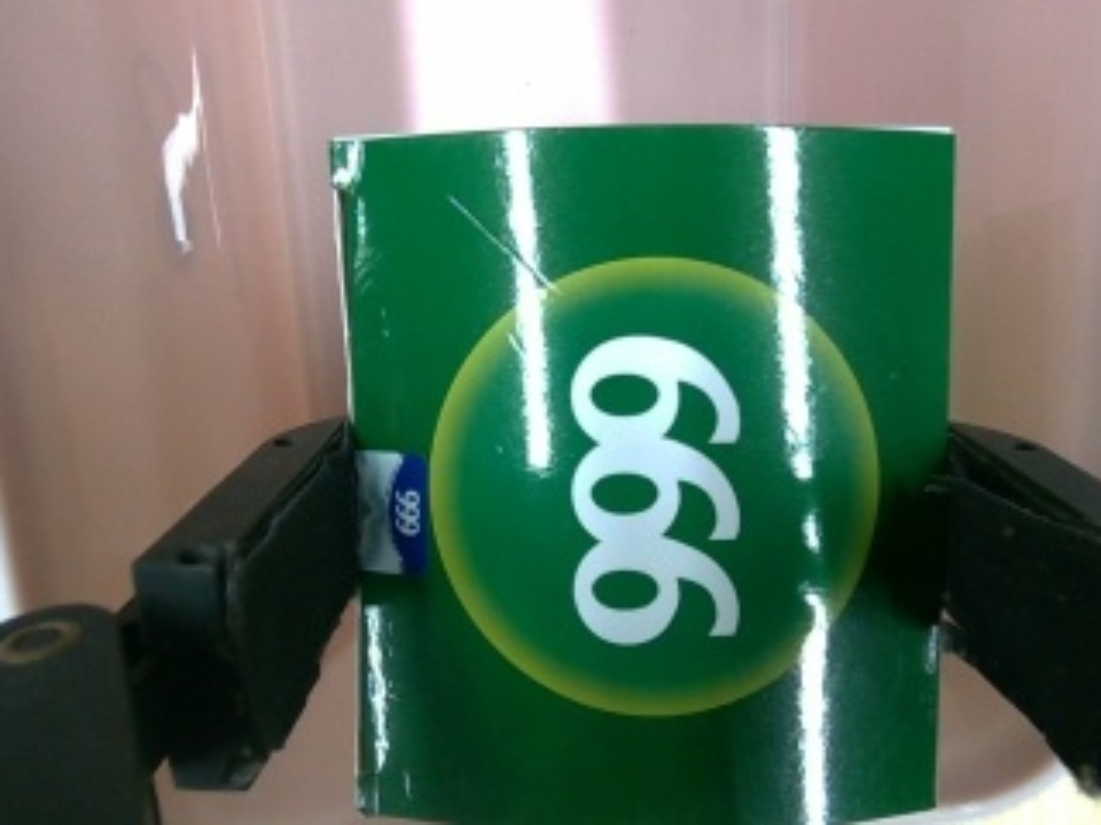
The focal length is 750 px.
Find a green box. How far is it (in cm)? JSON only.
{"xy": [648, 297], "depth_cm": 8.1}
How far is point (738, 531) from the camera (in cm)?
8.4
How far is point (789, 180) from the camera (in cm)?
8.1
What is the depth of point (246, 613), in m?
0.067
